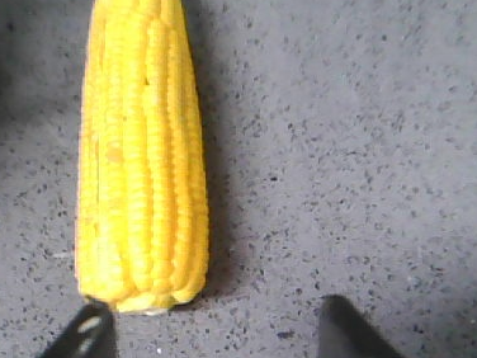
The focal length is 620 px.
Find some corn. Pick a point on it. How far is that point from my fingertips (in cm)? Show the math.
Where the fingertips would meet: pixel (217, 342), depth ≈ 11.7 cm
Corn: pixel (142, 218), depth ≈ 22.1 cm
Forward = object depth - fingertip depth = 22.1 - 11.7 = 10.4 cm
Right of the fingertips ≈ -2.6 cm
Down from the fingertips ≈ -1.6 cm
Total distance = sqrt(forward^2 + right^2 + down^2) = sqrt(10.4^2 + (-2.6)^2 + (-1.6)^2) = 10.8 cm
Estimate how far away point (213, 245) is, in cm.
26.2
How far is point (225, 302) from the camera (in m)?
0.251
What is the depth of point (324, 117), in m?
0.278
